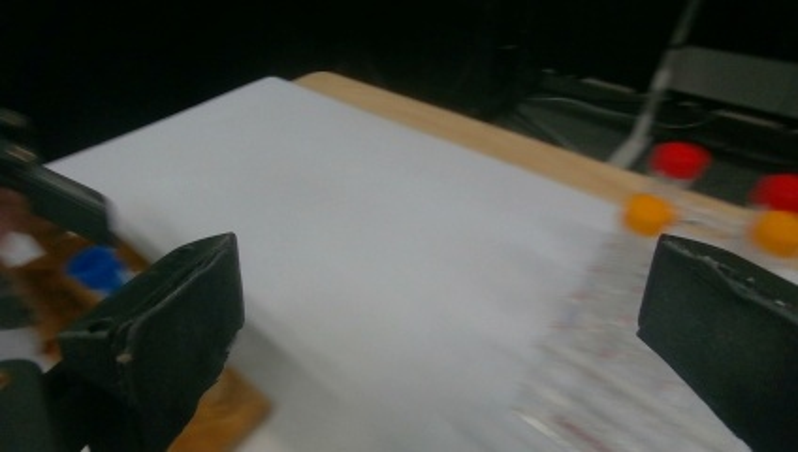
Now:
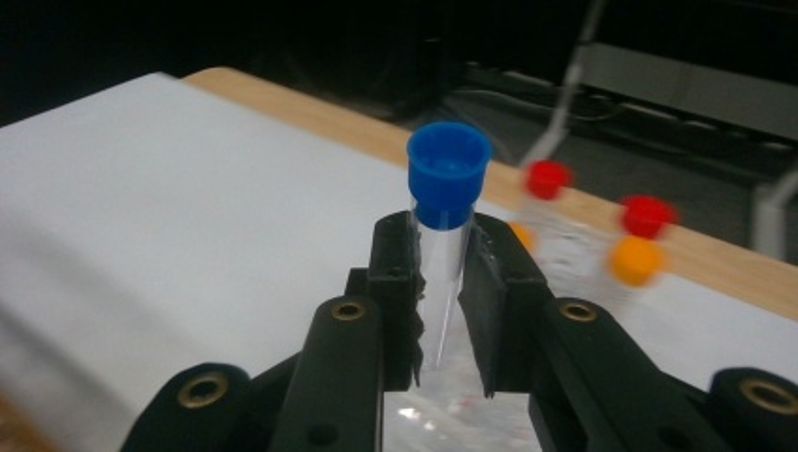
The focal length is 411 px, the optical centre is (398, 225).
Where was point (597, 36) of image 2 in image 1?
[691, 39]
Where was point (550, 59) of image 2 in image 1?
[634, 65]
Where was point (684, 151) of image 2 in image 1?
[791, 163]
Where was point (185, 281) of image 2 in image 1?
[317, 252]
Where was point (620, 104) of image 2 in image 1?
[711, 112]
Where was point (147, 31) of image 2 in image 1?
[250, 42]
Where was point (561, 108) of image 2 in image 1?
[646, 115]
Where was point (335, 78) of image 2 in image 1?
[413, 85]
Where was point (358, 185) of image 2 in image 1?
[463, 176]
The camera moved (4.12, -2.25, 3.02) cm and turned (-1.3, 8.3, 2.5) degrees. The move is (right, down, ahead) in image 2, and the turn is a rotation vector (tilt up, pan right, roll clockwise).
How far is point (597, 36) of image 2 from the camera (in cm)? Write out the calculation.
In image 1: (691, 39)
Lens distortion: small
Corrected for the turn = (691, 39) rotated by (1.3, -8.3, -2.5) degrees = (604, 33)
Shift in x = 604 - 597 = 7 px, too small to triangulate
Estimated depth: about 151.4 cm
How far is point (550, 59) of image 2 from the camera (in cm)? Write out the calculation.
In image 1: (634, 65)
Lens distortion: small
Corrected for the turn = (634, 65) rotated by (1.3, -8.3, -2.5) degrees = (555, 57)
Shift in x = 555 - 550 = 5 px, too small to triangulate
Estimated depth: about 203.0 cm
